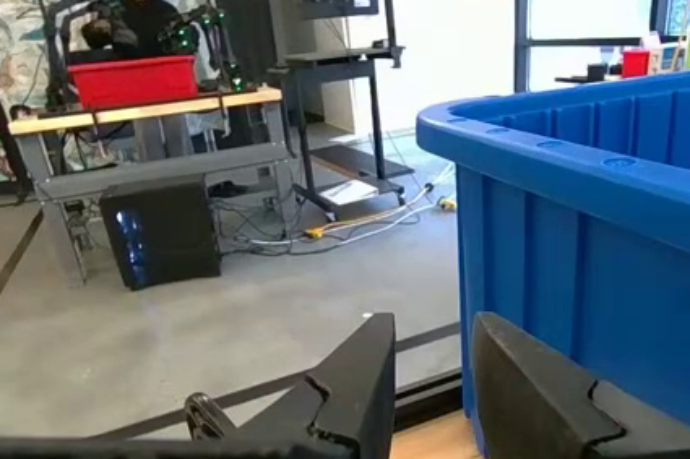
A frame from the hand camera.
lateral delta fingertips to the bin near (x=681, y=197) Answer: right 5.9 cm
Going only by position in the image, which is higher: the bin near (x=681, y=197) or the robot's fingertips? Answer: the bin near (x=681, y=197)
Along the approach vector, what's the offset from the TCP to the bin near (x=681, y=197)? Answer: 2.2 cm
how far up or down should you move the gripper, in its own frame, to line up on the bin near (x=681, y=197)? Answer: up 2.5 cm
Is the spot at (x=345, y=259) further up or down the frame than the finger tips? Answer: up
